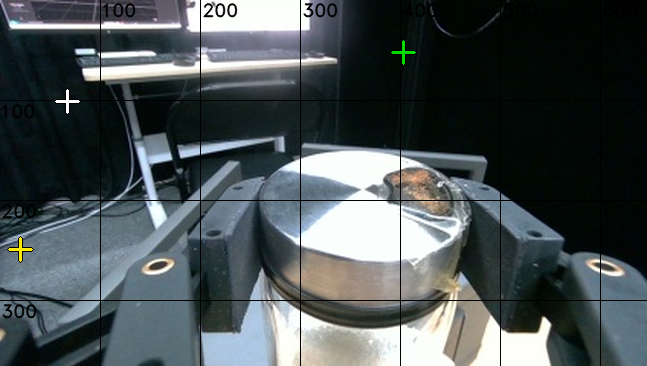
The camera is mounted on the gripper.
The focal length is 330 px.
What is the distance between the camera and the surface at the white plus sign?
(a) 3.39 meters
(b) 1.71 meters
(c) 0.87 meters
b
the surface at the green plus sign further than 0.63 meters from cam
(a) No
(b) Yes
b
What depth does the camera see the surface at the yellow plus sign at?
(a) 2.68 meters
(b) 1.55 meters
b
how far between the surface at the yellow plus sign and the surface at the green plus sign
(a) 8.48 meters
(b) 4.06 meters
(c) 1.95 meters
c
